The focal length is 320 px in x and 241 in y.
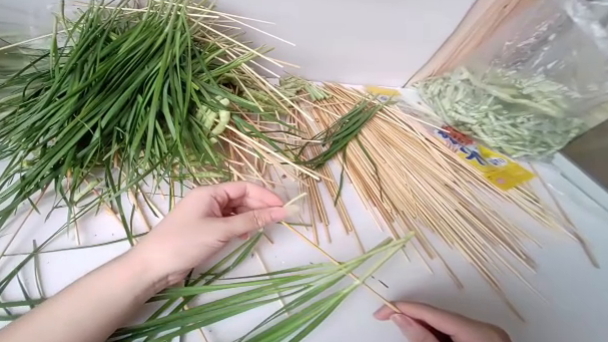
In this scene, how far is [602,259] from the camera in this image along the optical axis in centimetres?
46.4

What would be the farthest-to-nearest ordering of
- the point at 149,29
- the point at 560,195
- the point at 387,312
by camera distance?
the point at 560,195 > the point at 149,29 > the point at 387,312

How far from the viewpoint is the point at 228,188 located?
0.862 ft

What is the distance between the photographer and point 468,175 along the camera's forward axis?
0.501m

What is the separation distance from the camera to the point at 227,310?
0.266 meters

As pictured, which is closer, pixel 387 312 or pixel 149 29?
pixel 387 312

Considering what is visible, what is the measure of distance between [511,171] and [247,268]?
0.450m

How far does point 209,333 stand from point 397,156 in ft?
1.212

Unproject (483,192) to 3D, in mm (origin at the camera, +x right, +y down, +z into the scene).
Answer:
(237, 36, 486)

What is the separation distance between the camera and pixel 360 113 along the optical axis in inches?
21.03

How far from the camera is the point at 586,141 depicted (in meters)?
0.595

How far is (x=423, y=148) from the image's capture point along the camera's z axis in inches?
20.39

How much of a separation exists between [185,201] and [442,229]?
318 mm

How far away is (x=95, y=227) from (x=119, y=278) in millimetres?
132

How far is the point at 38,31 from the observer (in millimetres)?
366

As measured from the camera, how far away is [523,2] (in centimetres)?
54.5

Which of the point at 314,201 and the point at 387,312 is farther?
the point at 314,201

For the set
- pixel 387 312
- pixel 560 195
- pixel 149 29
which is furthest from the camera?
pixel 560 195

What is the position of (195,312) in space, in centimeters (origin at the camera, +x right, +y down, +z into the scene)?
(-8.8, 14.9, 25.8)

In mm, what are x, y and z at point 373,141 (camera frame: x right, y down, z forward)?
(101, -61, 504)

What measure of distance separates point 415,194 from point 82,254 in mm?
388

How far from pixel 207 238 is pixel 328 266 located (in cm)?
11.4
